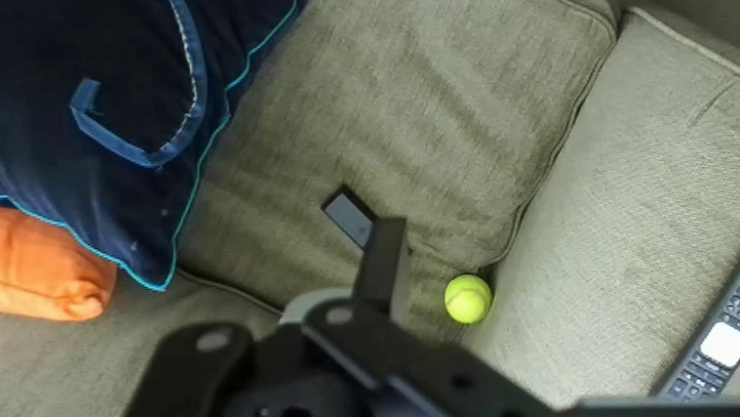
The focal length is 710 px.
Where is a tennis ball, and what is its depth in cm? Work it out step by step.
Pixel: (467, 299)
Edge pixels: (468, 273), (468, 324)
Span in the image = 324 - 273 = 51 px
Real span: about 4.4 cm
Distance from the camera = focal length * real span / span in the image = 710 * 4.4 / 51 = 61.3 cm
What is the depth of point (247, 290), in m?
0.666
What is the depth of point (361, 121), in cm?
62.0
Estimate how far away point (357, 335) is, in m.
0.110
